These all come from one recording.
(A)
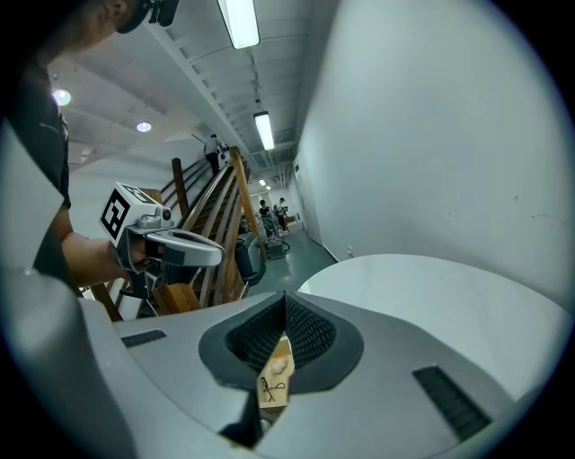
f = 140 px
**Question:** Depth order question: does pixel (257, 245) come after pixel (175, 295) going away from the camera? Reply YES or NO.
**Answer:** YES

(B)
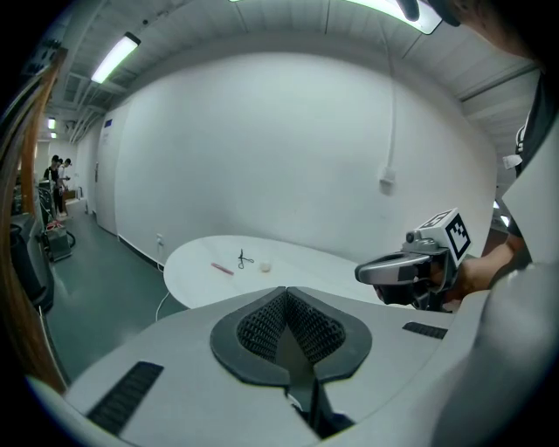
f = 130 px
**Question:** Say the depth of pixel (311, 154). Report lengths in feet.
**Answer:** 2.5 ft

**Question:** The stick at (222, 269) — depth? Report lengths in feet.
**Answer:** 1.5 ft

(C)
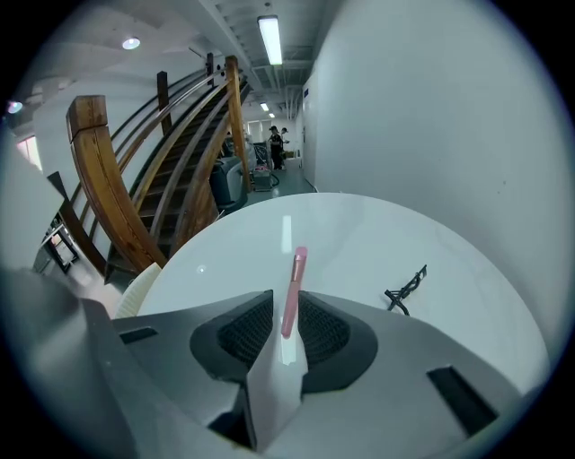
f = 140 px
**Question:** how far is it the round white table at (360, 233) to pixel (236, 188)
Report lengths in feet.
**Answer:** 6.1 ft

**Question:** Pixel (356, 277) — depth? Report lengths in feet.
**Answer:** 0.5 ft

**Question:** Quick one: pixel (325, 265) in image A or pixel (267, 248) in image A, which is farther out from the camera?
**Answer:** pixel (267, 248) in image A

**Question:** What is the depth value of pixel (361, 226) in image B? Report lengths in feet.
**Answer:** 2.6 ft

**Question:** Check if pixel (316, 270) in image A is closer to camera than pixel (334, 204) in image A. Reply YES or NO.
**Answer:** NO

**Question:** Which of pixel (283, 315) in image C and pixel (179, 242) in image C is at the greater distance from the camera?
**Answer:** pixel (179, 242) in image C

